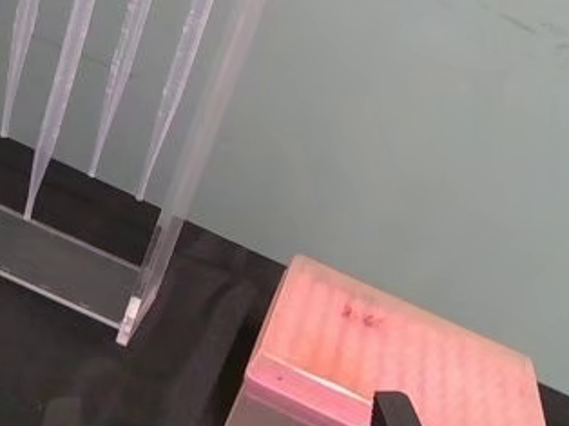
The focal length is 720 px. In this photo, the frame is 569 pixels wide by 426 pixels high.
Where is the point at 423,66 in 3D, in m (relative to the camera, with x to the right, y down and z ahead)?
(0.121, -0.131, 0.654)

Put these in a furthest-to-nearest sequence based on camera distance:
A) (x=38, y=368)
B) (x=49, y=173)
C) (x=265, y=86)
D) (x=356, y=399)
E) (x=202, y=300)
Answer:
1. (x=265, y=86)
2. (x=49, y=173)
3. (x=202, y=300)
4. (x=38, y=368)
5. (x=356, y=399)

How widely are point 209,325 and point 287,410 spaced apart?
0.094m

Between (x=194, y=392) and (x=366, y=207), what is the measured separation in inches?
17.01

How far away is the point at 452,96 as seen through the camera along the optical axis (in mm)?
660

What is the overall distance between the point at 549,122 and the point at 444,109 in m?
0.087

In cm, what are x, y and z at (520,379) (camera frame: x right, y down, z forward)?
(9.6, 6.9, 31.6)

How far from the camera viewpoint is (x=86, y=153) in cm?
78.7

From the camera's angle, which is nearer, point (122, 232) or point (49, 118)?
point (49, 118)

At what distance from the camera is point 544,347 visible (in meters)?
0.756

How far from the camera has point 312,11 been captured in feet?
2.145

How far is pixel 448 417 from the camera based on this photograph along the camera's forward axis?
282 mm

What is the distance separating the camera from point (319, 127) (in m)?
0.700

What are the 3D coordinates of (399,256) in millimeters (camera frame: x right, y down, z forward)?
(113, 43, 745)

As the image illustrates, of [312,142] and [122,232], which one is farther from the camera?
[312,142]

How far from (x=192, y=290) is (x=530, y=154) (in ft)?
1.321

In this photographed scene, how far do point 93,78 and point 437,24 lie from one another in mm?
353

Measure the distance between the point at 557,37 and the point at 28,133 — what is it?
55.3 cm

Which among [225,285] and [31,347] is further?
[225,285]

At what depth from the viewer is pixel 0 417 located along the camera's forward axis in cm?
27.2

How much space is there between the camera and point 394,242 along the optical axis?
0.739 meters

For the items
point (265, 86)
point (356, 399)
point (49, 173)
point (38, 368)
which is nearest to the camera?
point (356, 399)

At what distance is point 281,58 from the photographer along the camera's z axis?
26.76 inches
